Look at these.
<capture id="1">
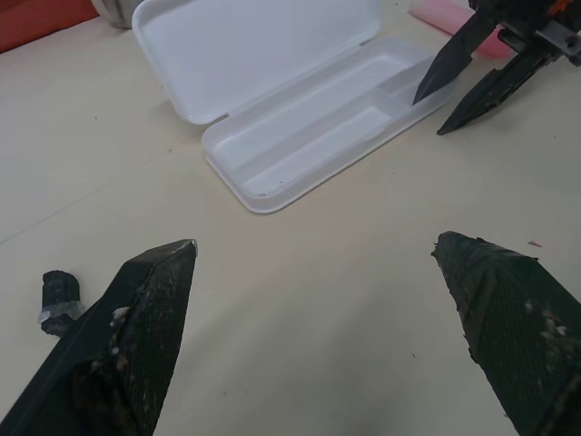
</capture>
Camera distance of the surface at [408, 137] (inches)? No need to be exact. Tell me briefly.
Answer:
It's roughly 10 inches from the lens.
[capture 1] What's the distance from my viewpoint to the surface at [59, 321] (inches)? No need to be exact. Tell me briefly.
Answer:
That's 7 inches.
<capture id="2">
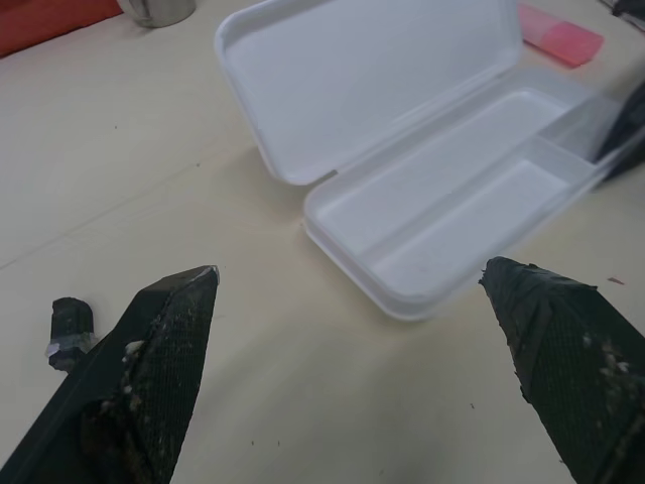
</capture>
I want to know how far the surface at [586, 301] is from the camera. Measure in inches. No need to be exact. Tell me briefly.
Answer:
Somewhere near 3 inches.
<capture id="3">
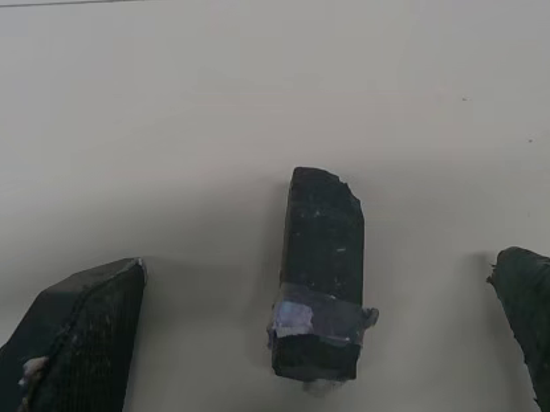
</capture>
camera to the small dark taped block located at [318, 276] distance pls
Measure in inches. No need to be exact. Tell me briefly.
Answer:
Approximately 3 inches.
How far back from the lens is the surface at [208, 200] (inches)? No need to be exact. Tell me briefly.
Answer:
Depth: 4 inches.
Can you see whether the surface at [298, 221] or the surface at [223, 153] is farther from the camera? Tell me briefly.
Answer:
The surface at [223, 153], it's more distant.
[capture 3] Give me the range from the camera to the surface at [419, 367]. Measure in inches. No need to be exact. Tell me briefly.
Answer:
Around 4 inches.
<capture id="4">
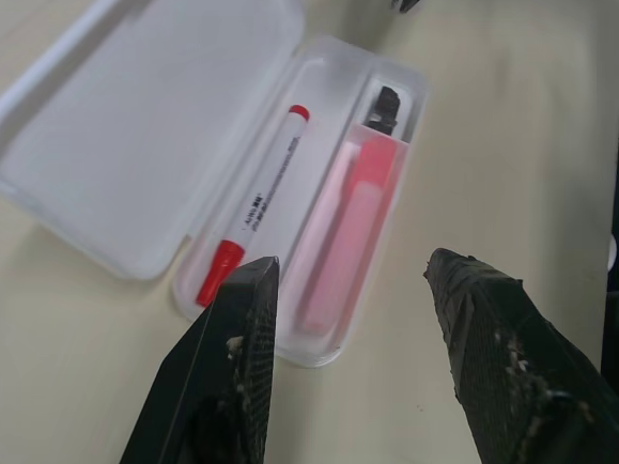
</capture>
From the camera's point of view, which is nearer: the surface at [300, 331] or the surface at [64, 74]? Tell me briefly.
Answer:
the surface at [64, 74]
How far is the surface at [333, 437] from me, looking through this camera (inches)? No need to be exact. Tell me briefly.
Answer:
It's about 7 inches away.
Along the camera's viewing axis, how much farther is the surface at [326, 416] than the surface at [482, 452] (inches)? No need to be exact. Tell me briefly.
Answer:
Roughly 4 inches farther from the camera.
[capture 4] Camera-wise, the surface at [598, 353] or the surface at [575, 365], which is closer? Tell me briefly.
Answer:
Going with the surface at [575, 365].
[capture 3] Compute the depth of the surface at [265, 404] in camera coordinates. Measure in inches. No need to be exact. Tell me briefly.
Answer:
Close to 4 inches.
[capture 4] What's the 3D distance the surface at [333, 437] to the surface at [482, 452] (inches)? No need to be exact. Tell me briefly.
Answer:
Just about 5 inches.
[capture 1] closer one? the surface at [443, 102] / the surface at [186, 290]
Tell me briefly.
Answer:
Closer: the surface at [186, 290]
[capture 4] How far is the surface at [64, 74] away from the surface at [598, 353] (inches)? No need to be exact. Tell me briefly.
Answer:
approx 11 inches
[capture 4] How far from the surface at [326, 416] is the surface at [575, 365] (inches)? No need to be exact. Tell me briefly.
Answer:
~6 inches
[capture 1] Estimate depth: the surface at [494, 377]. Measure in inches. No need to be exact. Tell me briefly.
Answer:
I'd say 3 inches.
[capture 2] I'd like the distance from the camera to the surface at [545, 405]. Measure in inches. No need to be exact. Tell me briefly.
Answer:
Roughly 3 inches from the viewpoint.
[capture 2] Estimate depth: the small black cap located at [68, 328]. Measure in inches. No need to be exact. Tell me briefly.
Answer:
Somewhere near 8 inches.
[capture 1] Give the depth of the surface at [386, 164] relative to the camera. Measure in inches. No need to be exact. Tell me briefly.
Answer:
That's 10 inches.
